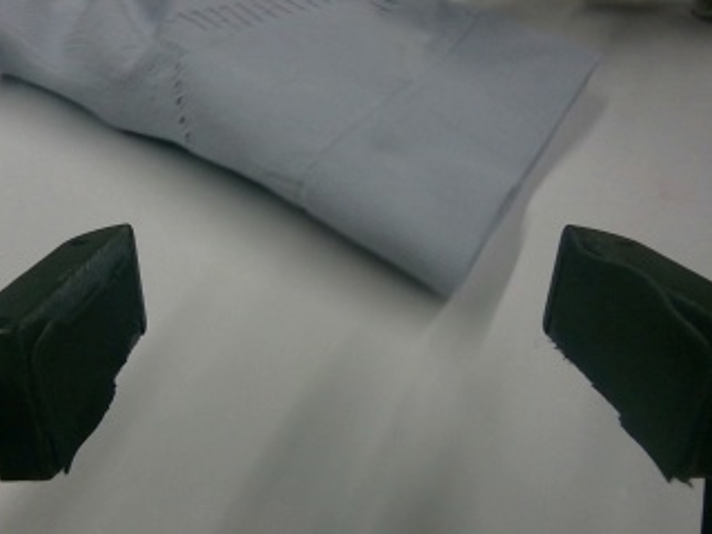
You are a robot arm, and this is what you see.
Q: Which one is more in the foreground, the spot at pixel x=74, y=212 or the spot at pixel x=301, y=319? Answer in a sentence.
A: Pretty sure it's the spot at pixel x=301, y=319.
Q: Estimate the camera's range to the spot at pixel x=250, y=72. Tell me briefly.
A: Estimated at 6.7 inches.
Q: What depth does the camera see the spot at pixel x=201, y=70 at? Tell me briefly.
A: Roughly 6.5 inches.
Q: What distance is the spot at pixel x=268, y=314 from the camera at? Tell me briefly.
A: Somewhere near 6.1 inches.
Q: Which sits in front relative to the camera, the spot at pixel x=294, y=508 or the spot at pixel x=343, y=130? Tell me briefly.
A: The spot at pixel x=294, y=508.
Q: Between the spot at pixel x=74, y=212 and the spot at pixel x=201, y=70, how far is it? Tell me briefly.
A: Just about 3.0 inches.
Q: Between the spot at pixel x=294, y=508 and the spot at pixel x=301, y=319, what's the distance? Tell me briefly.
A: Around 2.2 inches.
